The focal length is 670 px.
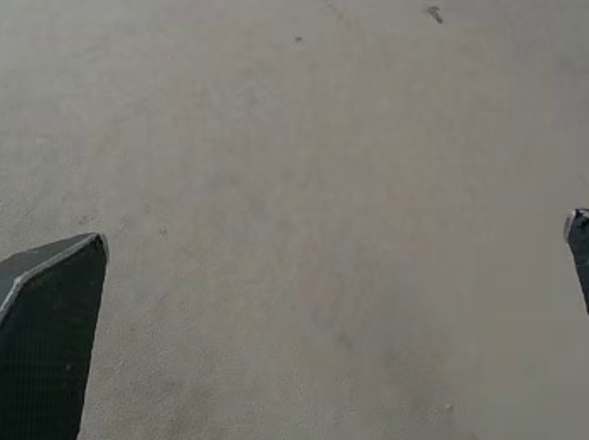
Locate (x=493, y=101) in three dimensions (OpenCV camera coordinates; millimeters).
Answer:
(57, -34, 194)

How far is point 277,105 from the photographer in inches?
6.85

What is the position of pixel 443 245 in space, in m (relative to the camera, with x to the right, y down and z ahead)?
(0.035, 0.006, 0.159)

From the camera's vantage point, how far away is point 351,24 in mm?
201

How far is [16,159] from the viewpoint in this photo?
147 mm

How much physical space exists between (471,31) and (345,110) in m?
0.062

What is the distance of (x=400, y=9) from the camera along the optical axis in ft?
0.691

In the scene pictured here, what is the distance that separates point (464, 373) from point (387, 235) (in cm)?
3.6

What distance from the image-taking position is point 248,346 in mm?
134

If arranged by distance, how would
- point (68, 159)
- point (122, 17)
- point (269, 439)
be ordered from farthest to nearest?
1. point (122, 17)
2. point (68, 159)
3. point (269, 439)

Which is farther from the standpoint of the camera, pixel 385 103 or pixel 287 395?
pixel 385 103

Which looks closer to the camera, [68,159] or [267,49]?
[68,159]

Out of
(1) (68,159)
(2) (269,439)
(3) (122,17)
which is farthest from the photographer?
(3) (122,17)

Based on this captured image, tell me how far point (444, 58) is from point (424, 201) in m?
0.058

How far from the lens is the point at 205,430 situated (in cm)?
12.2

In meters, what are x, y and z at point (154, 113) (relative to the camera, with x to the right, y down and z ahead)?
(-0.034, -0.026, 0.163)

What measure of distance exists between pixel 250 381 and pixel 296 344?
13mm

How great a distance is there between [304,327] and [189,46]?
86mm

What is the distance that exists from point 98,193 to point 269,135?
4.5cm

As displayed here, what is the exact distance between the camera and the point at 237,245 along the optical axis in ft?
0.482

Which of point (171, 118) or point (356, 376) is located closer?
point (356, 376)

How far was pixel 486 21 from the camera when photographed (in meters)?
0.217

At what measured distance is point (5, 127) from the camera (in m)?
0.151
